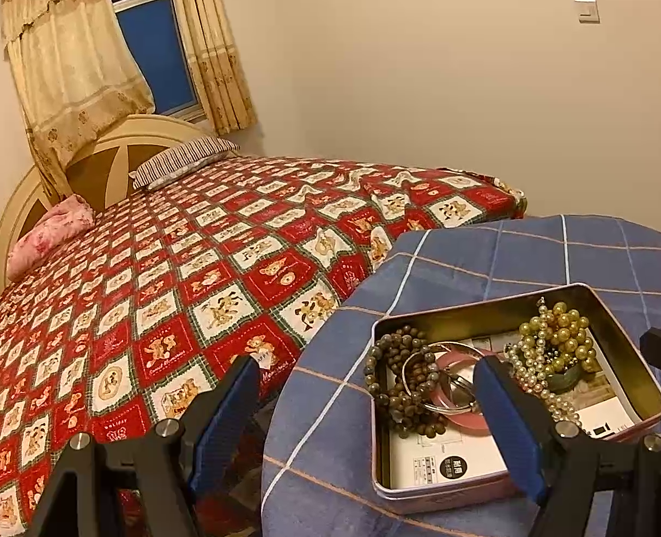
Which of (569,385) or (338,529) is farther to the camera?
(569,385)

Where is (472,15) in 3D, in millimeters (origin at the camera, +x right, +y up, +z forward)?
(569, 1086, 1028)

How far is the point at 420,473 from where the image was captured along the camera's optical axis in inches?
7.56

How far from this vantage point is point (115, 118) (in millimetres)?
1568

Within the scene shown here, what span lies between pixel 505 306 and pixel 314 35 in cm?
218.9

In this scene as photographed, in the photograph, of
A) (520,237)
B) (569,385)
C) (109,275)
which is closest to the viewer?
(569,385)

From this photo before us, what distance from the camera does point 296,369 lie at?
30.2cm

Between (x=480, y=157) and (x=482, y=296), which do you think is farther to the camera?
(x=480, y=157)

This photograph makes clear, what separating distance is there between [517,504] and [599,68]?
4.497 feet

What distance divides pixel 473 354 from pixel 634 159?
1.26 metres

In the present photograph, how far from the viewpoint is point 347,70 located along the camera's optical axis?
1.76 m

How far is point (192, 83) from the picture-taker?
1.85 meters

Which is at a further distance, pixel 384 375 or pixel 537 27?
pixel 537 27

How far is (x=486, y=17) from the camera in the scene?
3.243 ft

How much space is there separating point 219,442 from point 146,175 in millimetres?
1845

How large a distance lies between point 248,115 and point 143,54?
2.921 ft

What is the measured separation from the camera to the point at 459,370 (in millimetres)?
245

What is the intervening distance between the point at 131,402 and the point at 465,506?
1.171 ft

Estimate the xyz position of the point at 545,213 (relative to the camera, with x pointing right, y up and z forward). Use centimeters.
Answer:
(96.2, 25.1, 127.5)

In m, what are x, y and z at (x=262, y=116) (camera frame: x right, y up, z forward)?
(-0.504, 1.078, 2.199)

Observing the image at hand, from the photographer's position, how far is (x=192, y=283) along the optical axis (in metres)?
0.50

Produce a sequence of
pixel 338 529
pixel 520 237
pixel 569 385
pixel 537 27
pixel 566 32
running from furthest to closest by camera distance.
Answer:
pixel 537 27
pixel 566 32
pixel 520 237
pixel 569 385
pixel 338 529

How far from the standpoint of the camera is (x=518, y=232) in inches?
15.20
